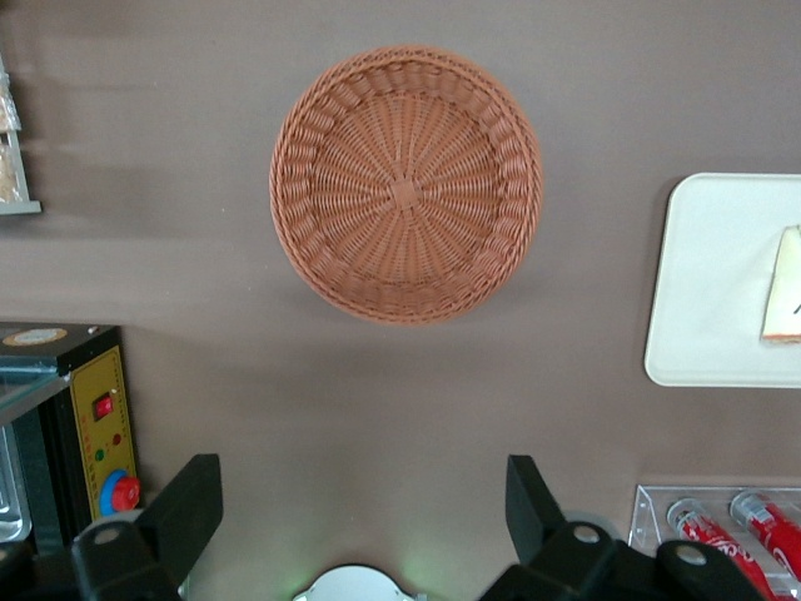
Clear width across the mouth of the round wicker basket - 10.9 inches
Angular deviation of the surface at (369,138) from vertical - 88 deg
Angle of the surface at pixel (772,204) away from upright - 90 deg
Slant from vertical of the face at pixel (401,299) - 40 deg
